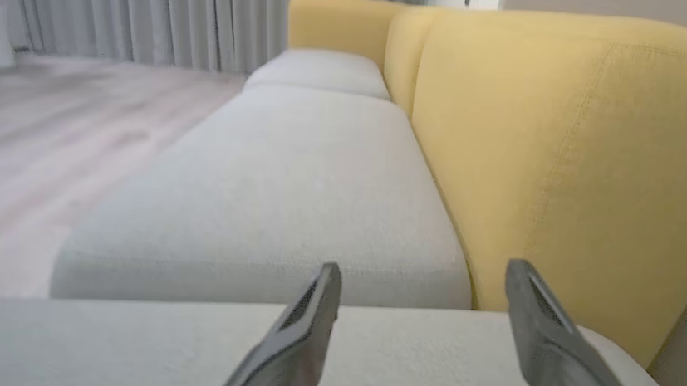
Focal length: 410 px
what depth is the spot at pixel column 390, row 17 at
Give it in m. Return JSON.
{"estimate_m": 2.50}
Are the camera and the spot at pixel column 72, row 101 separated by more than 1.6 m? Return JSON.
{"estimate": true}
Give me the depth of the spot at pixel column 212, row 92. Give it in m. Return JSON.
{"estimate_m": 2.84}
What's the camera depth reading for the spot at pixel column 536, row 169? Give it in m. Return JSON.
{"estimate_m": 0.48}
Is it the spot at pixel column 42, row 18 or the spot at pixel column 150, row 127 that's closer to the camera? Return JSON.
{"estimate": "spot at pixel column 150, row 127"}
Please estimate how far the spot at pixel column 42, row 18 lies from the spot at pixel column 72, row 101. Give it in m. Return JSON.
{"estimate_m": 1.53}
